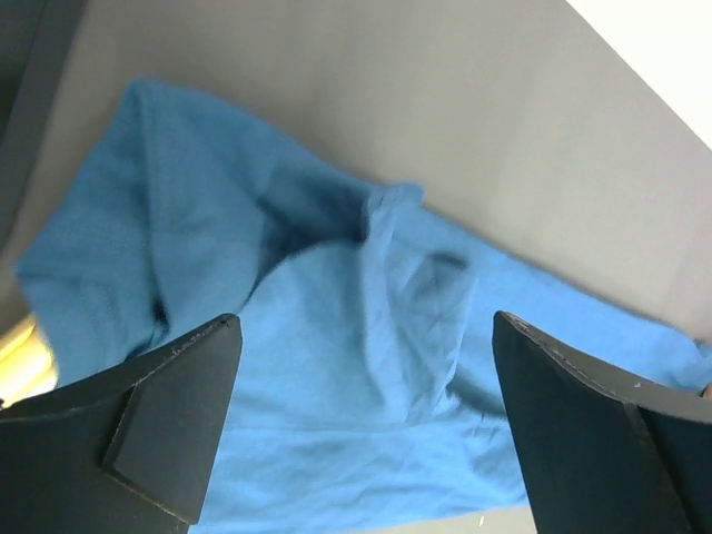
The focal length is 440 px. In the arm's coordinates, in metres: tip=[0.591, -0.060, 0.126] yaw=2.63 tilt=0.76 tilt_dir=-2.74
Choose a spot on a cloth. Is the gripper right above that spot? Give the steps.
Cloth: pixel (367, 422)
Where the gripper would land: (288, 268)
Offset right in the picture ≈ 0.048 m
Offset up in the picture ≈ -0.113 m
Picture right, in the arm's axes = (cos(yaw), sin(yaw)) = (cos(2.63), sin(2.63)) = (-0.872, 0.490)
Picture up, in the arm's axes = (-sin(yaw), cos(yaw)) = (-0.490, -0.872)
Move = offset right · picture right + offset up · picture up = 0.048 · (-0.872, 0.490) + (-0.113) · (-0.490, -0.872) = (0.014, 0.122) m
New position = tip + move = (0.591, -0.060) + (0.014, 0.122) = (0.605, 0.062) m
Length of the move = √(0.014² + 0.122²) = 0.123 m
Lined up (within 0.02 m)? 0.123 ≥ 0.02, so no
